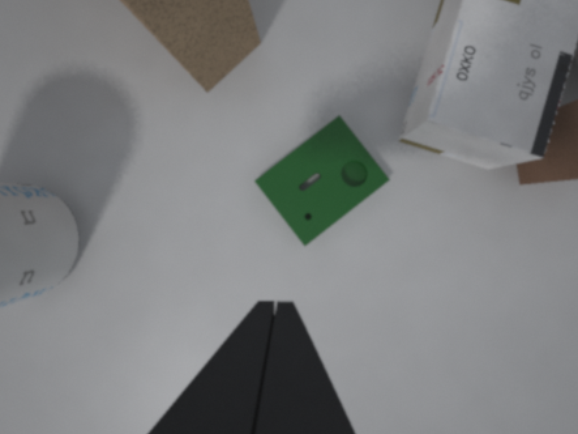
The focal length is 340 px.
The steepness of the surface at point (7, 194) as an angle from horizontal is 89°.
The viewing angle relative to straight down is 4°.
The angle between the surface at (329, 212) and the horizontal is 0°.
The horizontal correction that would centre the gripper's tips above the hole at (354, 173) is 7.1 centimeters.
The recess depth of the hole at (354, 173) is 0.7 centimeters.
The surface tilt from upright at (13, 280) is 0°.
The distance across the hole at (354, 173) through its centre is 1.7 centimeters.
